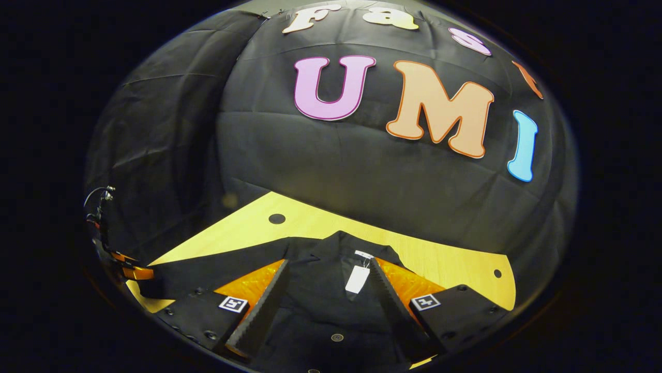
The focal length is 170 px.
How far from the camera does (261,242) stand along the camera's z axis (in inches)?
17.15

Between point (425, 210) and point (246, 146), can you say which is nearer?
point (425, 210)

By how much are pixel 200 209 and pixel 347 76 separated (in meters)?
0.995

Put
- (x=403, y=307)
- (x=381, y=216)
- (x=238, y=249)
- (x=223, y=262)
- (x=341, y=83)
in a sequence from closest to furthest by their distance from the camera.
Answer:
(x=403, y=307) → (x=223, y=262) → (x=238, y=249) → (x=341, y=83) → (x=381, y=216)

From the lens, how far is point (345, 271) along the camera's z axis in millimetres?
383

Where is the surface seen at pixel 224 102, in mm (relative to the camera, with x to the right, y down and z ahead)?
(-525, -579, 606)

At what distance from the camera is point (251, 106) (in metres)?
0.581

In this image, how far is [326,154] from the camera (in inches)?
23.01

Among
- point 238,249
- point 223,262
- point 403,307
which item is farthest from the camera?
point 238,249

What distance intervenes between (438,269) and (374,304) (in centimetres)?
25.7

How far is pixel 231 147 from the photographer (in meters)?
0.719

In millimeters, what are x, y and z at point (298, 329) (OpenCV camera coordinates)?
(-52, 259, 222)

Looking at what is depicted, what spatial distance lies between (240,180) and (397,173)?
72.6 cm

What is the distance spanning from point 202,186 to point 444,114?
1.113m

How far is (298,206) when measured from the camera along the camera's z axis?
64.6cm

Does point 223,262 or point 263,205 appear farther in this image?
point 263,205

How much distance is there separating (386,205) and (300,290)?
431mm

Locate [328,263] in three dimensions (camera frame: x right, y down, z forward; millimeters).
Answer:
(3, 166, 389)

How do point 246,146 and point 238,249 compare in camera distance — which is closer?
point 238,249

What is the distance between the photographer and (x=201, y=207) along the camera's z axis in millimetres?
765

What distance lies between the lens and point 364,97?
1.445ft

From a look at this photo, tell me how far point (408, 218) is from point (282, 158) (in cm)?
55.4

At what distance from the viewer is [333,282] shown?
0.344 meters
